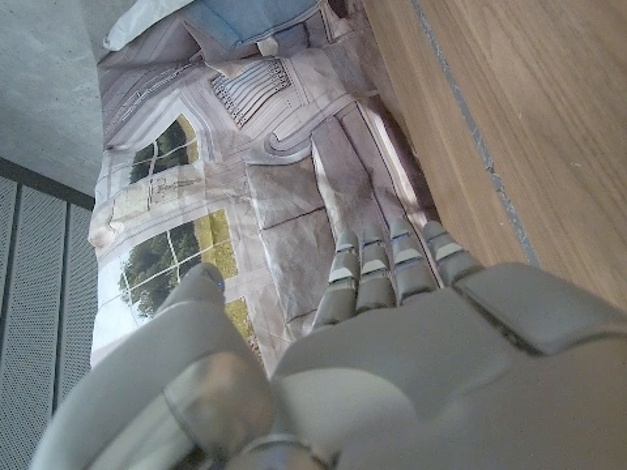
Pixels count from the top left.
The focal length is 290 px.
[request] Tell me how far into the scene the point at column 315, row 265 sits, measured from the camera. Answer in centimetres. Answer in a sentence.
[reply] It's roughly 61.0 centimeters from the lens.
[request] Camera distance of the point at column 107, row 329 in centimetres? Answer in a sentence.
[reply] The point at column 107, row 329 sits about 67.0 centimeters away.
[request] So how far away from us is the point at column 418, row 38 in this picture in centimetres? Tell me briefly.
[reply] About 41.5 centimeters.
[request] Along the viewing direction, how far away is the point at column 103, row 227 in centimetres? Tell me briefly.
[reply] Approximately 72.8 centimeters.
[request] The point at column 265, row 243 is how far from the point at column 7, row 283 in centimetres? Answer in a sentence.
[reply] It's about 119.3 centimeters.
[request] How far away does the point at column 265, row 243 sit from the point where this was shot in centimetres? Tell me briefly.
[reply] About 60.9 centimeters.
[request] What's the distance to the point at column 21, row 166 from the camera position in centimetres? Answer in a sentence.
[reply] The depth is 133.9 centimeters.
[request] What's the depth to the point at column 7, row 283 in centimetres? Answer in a sentence.
[reply] It's 118.8 centimeters away.
